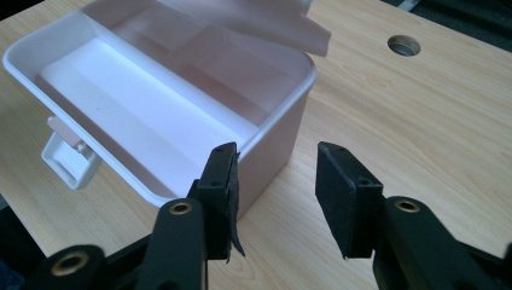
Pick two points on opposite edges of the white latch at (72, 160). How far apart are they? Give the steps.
Real size ≈ 4.2 cm
Endpoints: (50, 138), (91, 179)
Size in the image = sqrt((91 - 50)^2 + (179 - 138)^2) = 58 px
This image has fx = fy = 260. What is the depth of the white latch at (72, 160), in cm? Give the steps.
Depth = focal length * real size / size in the image = 260 * 4.2 / 58 = 18.8 cm
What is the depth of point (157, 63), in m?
0.223
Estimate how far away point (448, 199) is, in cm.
28.1
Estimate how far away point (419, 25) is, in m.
0.427
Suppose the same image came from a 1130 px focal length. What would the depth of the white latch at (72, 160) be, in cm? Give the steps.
Depth = focal length * real size / size in the image = 1130 * 4.2 / 58 = 81.8 cm
